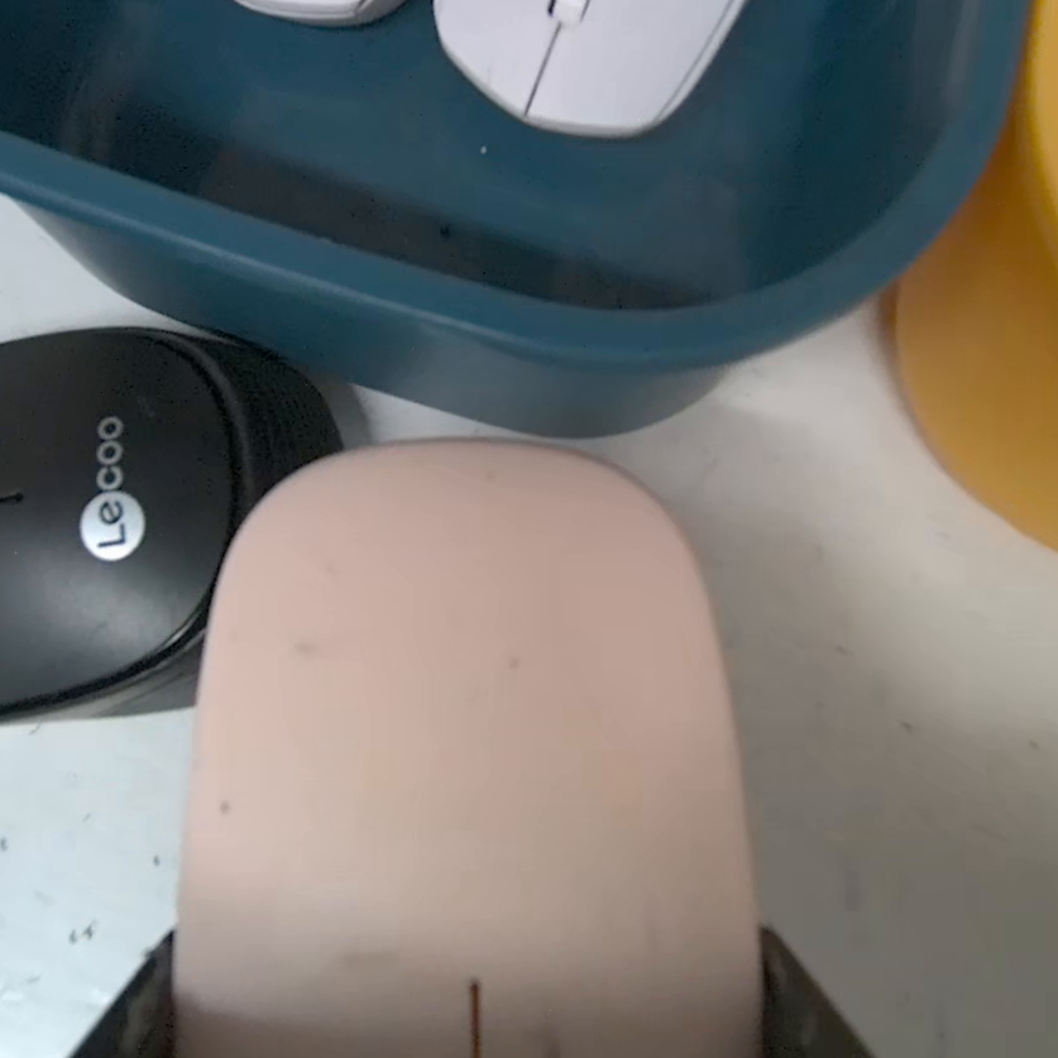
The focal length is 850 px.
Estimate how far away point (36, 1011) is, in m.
0.137
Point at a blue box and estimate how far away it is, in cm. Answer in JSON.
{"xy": [282, 177], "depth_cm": 17.1}
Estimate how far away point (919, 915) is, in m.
0.141
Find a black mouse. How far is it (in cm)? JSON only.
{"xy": [4, 510], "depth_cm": 12.8}
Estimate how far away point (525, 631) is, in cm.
9.0
